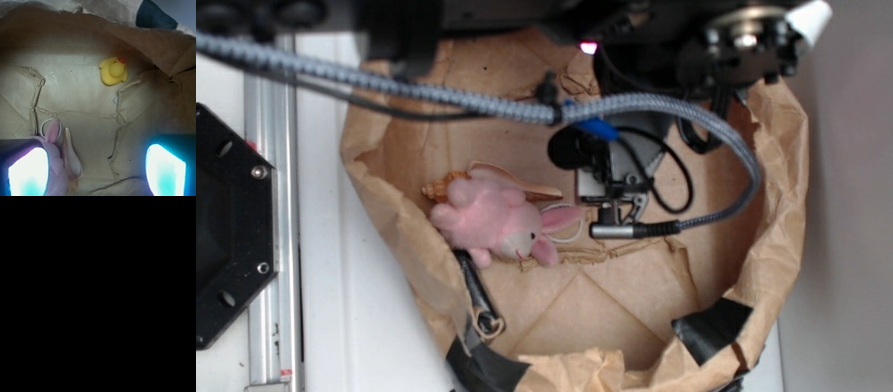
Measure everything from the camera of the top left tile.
the bag near [91, 118] distance from lens - 0.17 m.
deeper object, the surface at [95, 34] vs the surface at [28, 19] - The surface at [95, 34].
greater camera distance (the surface at [93, 21], the surface at [72, 149]) - The surface at [72, 149].
the surface at [56, 130] distance from viewpoint - 0.16 m.
